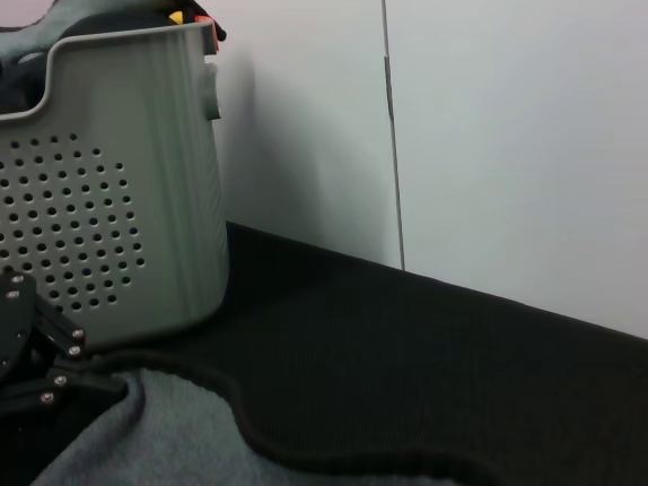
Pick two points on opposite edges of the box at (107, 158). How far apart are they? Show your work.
True size ≈ 19.4 cm
Endpoints: (101, 33), (118, 343)
Apparent size = √((118 - 101)² + (343 - 33)²) = 310 px
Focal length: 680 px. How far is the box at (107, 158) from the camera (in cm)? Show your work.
Depth = focal length · true size / apparent size = 680 · 19.4 / 310 = 42.6 cm
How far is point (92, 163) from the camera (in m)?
0.403
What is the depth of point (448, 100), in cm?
49.5
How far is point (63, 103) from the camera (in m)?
0.385
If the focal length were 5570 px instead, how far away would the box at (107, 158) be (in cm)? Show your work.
Depth = focal length · true size / apparent size = 5570 · 19.4 / 310 = 348.6 cm
